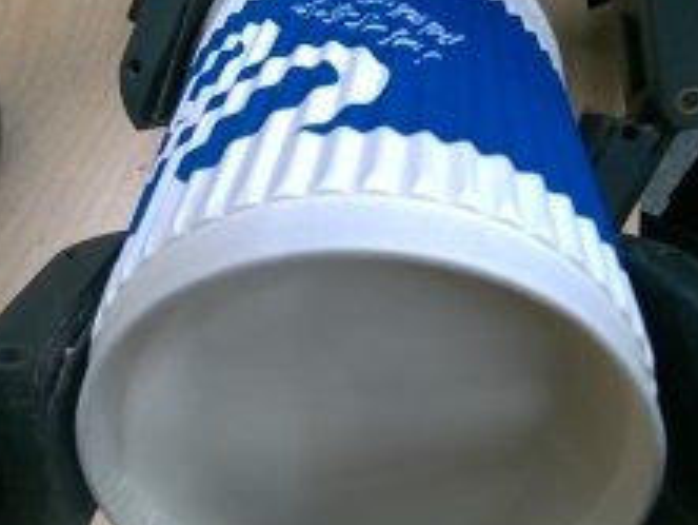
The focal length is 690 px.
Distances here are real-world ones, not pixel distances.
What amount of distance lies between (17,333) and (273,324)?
0.03 metres

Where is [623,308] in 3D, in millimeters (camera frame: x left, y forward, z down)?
(-25, 66, 4)

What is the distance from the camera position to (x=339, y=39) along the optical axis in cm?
7.7

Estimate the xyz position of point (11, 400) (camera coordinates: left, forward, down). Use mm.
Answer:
(33, 64, 13)

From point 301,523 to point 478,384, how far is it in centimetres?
2.7

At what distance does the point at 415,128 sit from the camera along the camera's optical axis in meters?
0.07

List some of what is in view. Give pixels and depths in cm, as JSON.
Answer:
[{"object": "cup", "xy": [364, 251], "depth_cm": 5.7}]

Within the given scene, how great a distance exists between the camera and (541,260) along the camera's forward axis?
0.06 m

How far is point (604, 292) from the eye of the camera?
64mm

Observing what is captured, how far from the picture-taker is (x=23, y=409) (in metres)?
0.07

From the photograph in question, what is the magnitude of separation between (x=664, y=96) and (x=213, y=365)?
94 millimetres

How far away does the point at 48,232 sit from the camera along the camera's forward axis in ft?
0.66

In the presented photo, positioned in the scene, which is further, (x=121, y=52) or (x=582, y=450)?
(x=121, y=52)

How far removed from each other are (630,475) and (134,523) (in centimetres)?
5.2

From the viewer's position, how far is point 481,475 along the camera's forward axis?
74mm

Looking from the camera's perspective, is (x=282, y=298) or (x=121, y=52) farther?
(x=121, y=52)

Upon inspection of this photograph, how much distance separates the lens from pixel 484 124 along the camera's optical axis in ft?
0.23
